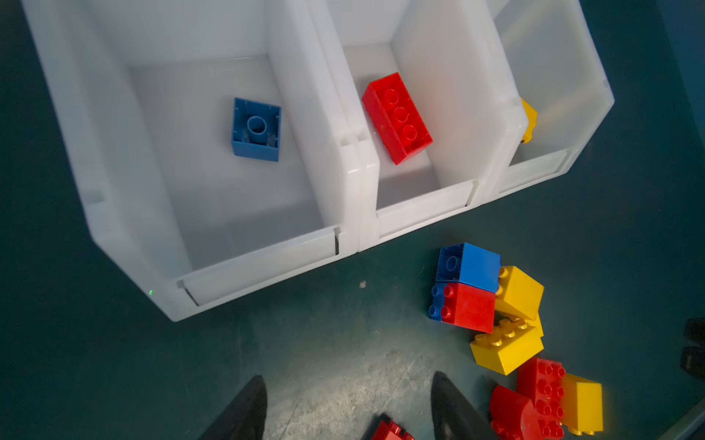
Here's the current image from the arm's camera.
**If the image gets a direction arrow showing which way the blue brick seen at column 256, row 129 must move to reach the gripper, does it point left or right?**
right

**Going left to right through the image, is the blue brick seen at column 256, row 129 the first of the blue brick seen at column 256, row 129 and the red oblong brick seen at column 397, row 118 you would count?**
yes

